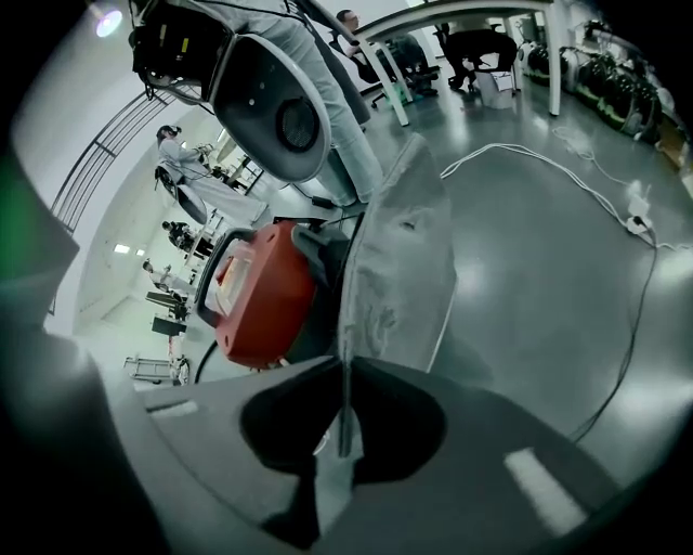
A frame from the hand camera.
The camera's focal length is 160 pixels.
From the camera's point of view, is the spot at pixel (408,162) or the spot at pixel (232,308) farther away?
=> the spot at pixel (232,308)
Estimate how far from the lens the vacuum cleaner at (261,294) is.
=> roughly 13.8 centimetres
Compared with the spot at pixel (405,178), is the spot at pixel (368,177) farther from the camera?
=> yes
Which object has the greater depth, the spot at pixel (356,305) or the spot at pixel (341,245)?
=> the spot at pixel (341,245)
Looking at this photo, what's the depth of the spot at pixel (378,137)?
=> roughly 105.6 centimetres
Could you work out the distance between the spot at pixel (378,137) and the vacuum cleaner at (261,294)?
=> roughly 148.3 centimetres
